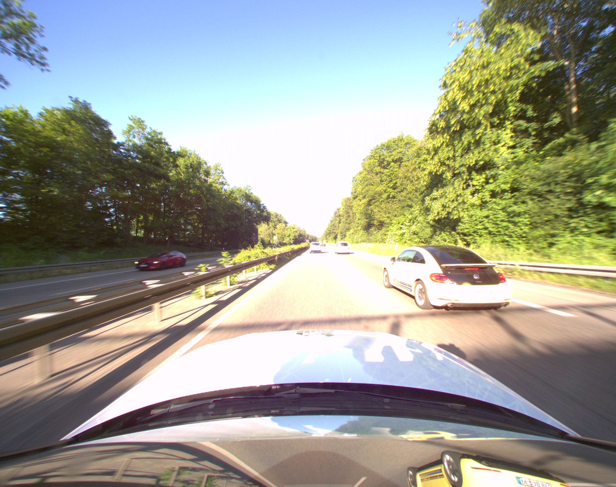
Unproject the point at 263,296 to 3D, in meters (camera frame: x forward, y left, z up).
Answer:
(6.67, 1.41, -1.57)

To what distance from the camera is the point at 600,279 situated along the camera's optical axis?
7015mm

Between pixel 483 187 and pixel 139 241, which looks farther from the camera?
pixel 139 241

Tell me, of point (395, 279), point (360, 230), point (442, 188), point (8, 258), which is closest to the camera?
point (395, 279)

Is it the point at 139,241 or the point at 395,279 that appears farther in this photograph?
the point at 139,241

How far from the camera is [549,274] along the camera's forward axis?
333 inches

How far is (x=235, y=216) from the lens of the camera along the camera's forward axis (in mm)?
48380

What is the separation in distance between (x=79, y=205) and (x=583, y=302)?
32.5 m

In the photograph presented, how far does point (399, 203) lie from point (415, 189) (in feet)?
10.8

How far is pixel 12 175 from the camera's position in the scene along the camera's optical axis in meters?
17.9

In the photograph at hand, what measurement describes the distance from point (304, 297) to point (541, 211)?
44.4 ft

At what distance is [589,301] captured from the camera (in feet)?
19.1

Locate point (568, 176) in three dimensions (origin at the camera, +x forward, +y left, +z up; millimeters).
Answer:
(10738, -11913, 3017)

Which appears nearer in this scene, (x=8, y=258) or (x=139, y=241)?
(x=8, y=258)

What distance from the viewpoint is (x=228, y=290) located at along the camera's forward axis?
26.0 ft

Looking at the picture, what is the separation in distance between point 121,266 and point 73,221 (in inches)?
211

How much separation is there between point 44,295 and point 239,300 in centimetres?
884

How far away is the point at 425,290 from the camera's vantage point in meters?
5.21

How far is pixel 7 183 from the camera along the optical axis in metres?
14.6

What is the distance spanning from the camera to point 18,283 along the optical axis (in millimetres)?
12108

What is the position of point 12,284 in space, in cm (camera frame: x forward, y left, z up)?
(1160, 1509, -213)

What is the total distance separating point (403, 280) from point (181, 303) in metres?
6.35

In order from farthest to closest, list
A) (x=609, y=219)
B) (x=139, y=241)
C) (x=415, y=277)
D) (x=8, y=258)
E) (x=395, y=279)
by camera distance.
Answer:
(x=139, y=241), (x=8, y=258), (x=609, y=219), (x=395, y=279), (x=415, y=277)
